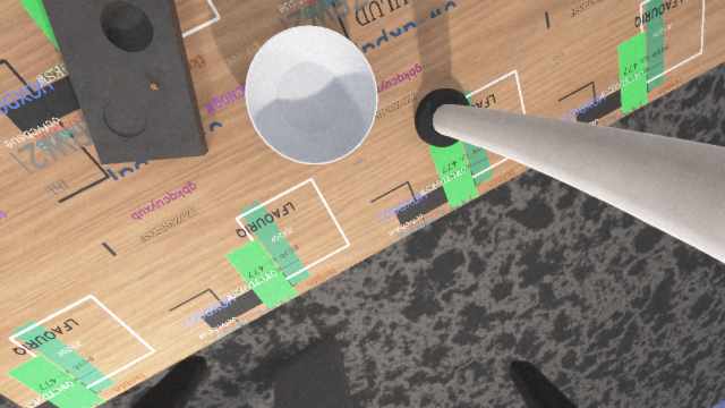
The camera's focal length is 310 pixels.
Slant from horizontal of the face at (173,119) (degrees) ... 0
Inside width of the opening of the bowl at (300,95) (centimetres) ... 15.7
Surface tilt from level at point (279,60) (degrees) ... 47
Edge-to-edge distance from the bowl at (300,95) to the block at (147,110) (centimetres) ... 7.2
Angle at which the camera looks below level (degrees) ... 65
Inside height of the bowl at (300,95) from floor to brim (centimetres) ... 6.5
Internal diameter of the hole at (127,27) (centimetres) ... 5.0
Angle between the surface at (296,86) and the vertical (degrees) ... 90
